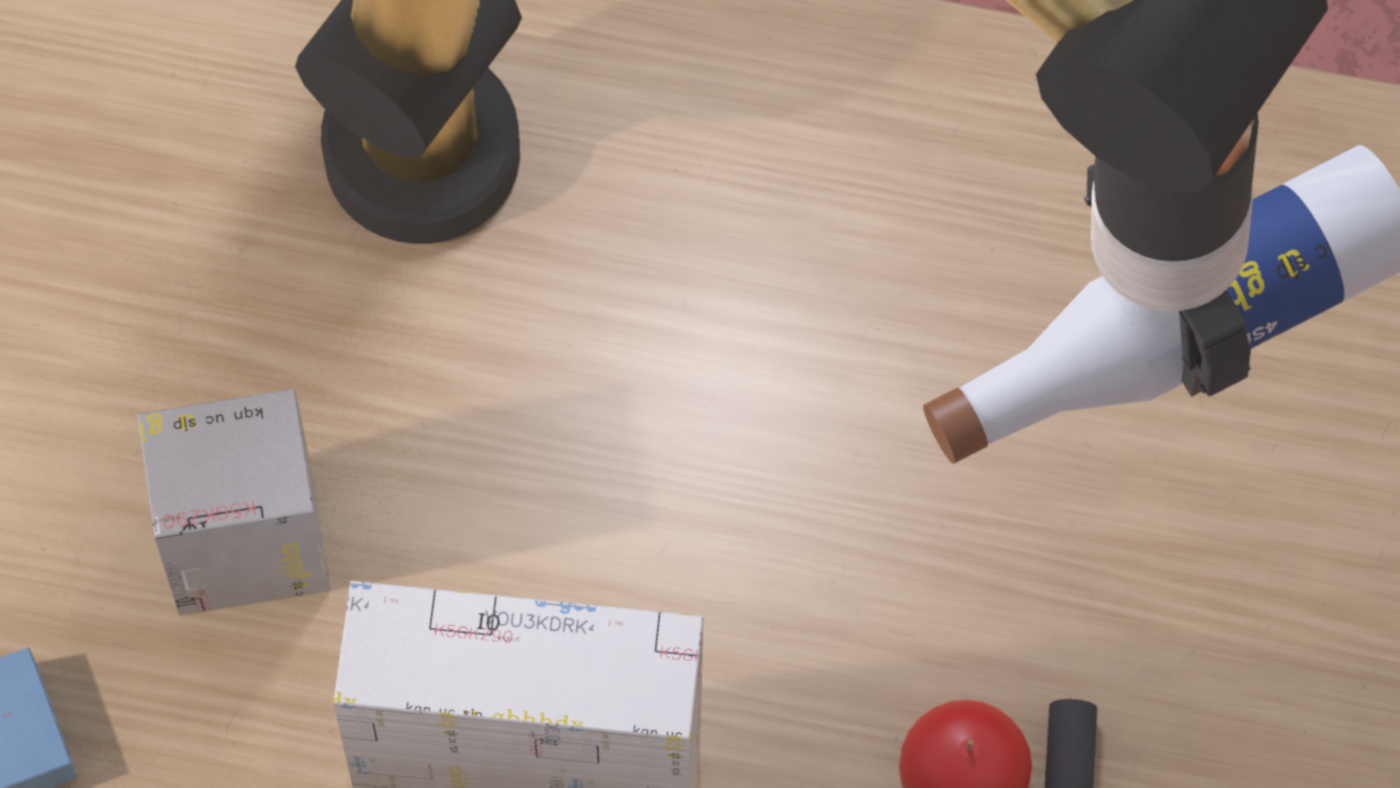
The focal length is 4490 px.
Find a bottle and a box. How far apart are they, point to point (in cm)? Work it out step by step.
Bottle: at (1140, 347), depth ≈ 198.9 cm
Box: at (516, 692), depth ≈ 208.3 cm
Difference in the image plane ≈ 32.3 cm
Depth difference = 208.3 − 198.9 = 9.4 cm
Distance = √(difference in the image plane² + depth difference²) = √(32.3² + 9.4²) = 33.6 cm
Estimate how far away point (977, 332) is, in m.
2.39
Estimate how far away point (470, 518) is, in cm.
235.1
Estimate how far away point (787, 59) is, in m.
2.45
